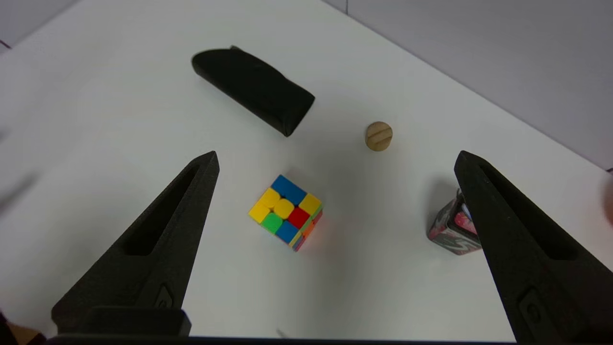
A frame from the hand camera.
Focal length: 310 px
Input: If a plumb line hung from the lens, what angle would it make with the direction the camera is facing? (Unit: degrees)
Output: 24°
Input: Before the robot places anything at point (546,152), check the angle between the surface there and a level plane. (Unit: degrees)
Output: 0°
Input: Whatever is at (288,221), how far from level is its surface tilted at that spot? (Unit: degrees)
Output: 2°
